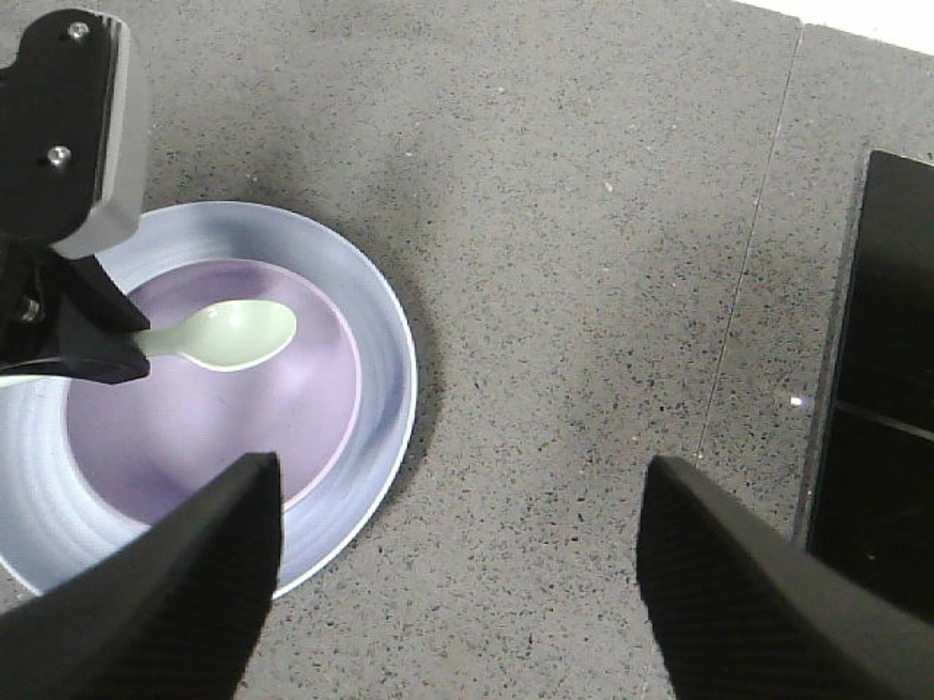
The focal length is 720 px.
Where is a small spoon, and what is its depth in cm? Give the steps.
Pixel: (231, 336)
Endpoints: (207, 306), (229, 371)
Apparent size = √((229 - 207)² + (371 - 306)²) = 69 px
Physical size ≈ 3.1 cm
Distance = focal length · physical size / apparent size = 720 · 3.1 / 69 = 32.3 cm
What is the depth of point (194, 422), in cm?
36.4
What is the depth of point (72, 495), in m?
0.346
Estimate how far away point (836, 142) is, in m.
0.468
